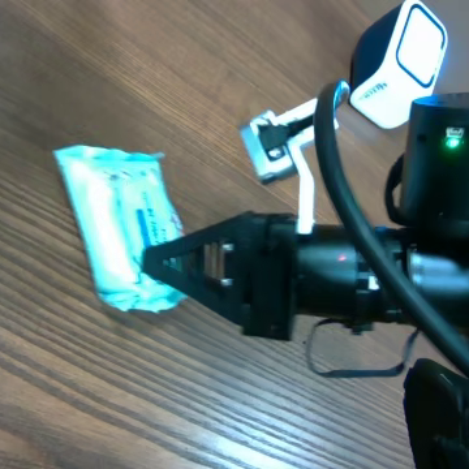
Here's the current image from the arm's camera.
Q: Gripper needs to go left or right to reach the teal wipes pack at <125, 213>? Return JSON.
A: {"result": "left"}
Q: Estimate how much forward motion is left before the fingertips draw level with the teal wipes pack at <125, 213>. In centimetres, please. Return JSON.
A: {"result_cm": 19.1}
